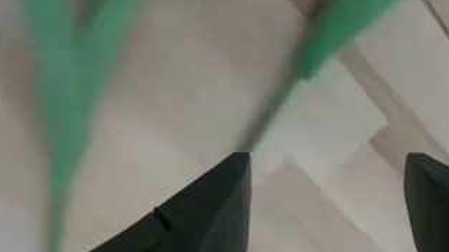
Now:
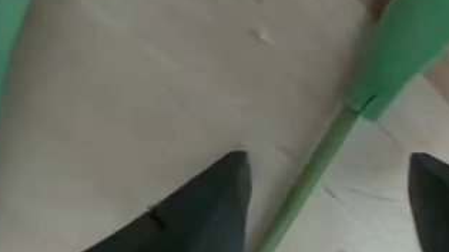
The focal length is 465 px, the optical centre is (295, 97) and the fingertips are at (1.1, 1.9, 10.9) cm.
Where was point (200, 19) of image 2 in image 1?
[216, 22]
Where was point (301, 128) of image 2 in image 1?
[268, 83]
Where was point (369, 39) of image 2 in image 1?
[306, 36]
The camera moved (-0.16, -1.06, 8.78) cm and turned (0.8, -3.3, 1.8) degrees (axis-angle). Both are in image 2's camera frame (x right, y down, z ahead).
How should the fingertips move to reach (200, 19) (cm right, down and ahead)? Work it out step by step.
Match in image 1: (216, 22)
Lens distortion: small
Corrected for the turn = (216, 22) rotated by (-0.8, 3.3, -1.8) degrees = (241, 31)
Disparity in x = 241 - 200 = 41 px
Pixels from centre = 241 - 295 = -54 px
Depth = (focal length · move right - pixels from centre · move ahead) / disparity = (465 · (-0.16) - (-54) · 8.78) / 41 = (-74.4 - (-474.12)) / 41 = 399.72 / 41 = 9.7 cm
Right of the camera = (x - centre x) · depth / focal length = (200 - 295) · 9.7 / 465 = -2.0 cm
Down from the camera = (y - centre y) · depth / focal length = (19 - 97) · 9.7 / 465 = -1.6 cm
Offset = (right, down, depth) - fingertips = (-2.0, -1.6, 9.7) - (1.1, 1.9, 10.9) = (-3.1, -3.5, -1.2) cm
Between the fingers? no
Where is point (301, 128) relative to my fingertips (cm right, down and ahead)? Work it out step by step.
Match in image 1: (268, 83)
Lens distortion: small
Corrected for the turn = (268, 83) rotated by (-0.8, 3.3, -1.8) degrees = (294, 90)
Disparity in y = 90 - 128 = -38 px
Pixels from centre = 90 - 97 = -7 px
Depth = (focal length · move down - pixels from centre · move ahead) / disparity = (465 · (-1.06) - (-7) · 8.78) / (-38) = (-492.9 - (-61.46)) / (-38) = -431.44 / (-38) = 11.4 cm
Right of the camera = (x - centre x) · depth / focal length = (301 - 295) · 11.4 / 465 = 0.1 cm
Down from the camera = (y - centre y) · depth / focal length = (128 - 97) · 11.4 / 465 = 0.8 cm
Offset = (right, down, depth) - fingertips = (0.1, 0.8, 11.4) - (1.1, 1.9, 10.9) = (-1.0, -1.1, 0.5) cm
Between the fingers? maybe
